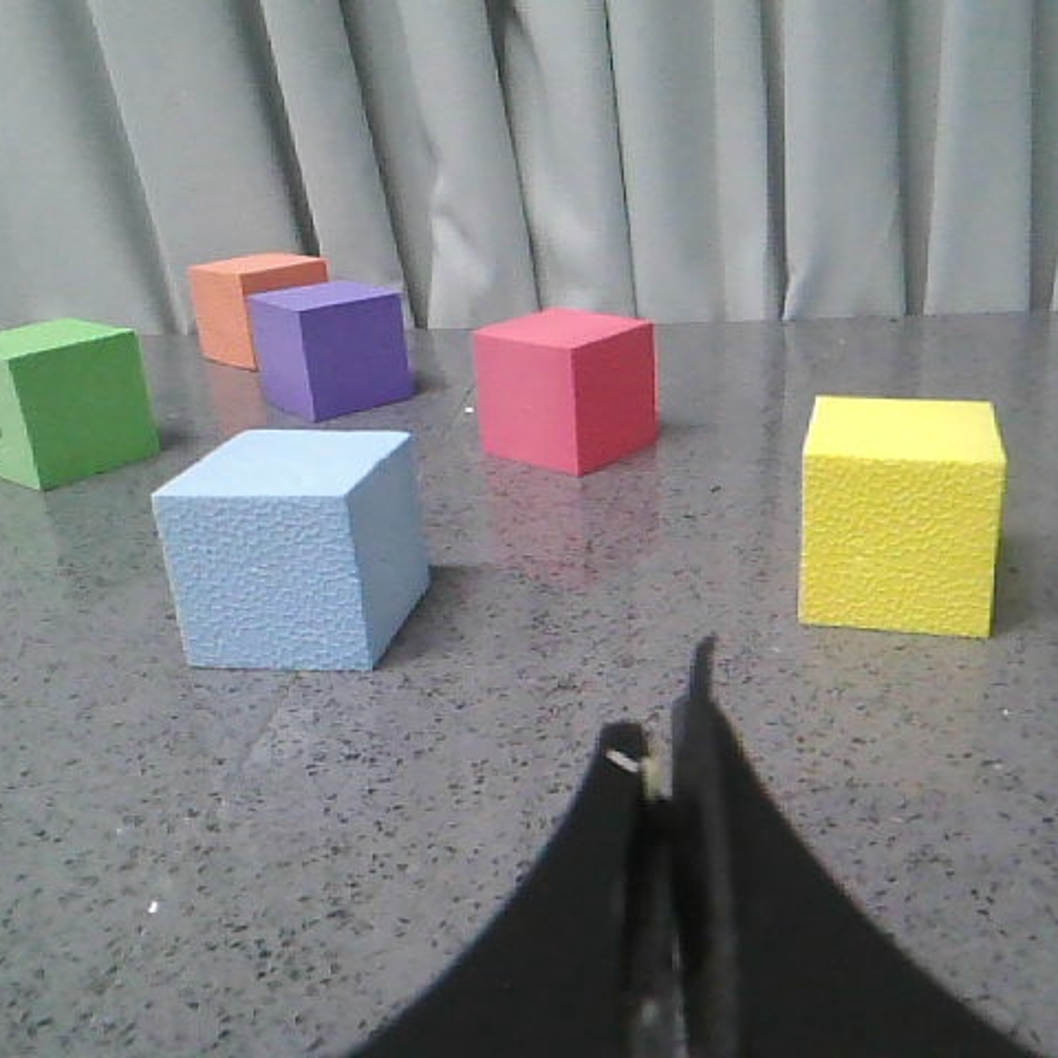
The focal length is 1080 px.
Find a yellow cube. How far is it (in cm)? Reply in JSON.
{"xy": [902, 474], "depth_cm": 32.7}
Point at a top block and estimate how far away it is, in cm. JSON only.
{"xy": [569, 397], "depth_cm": 47.6}
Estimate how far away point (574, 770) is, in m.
0.286
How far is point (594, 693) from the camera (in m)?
0.321
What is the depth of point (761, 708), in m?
0.310
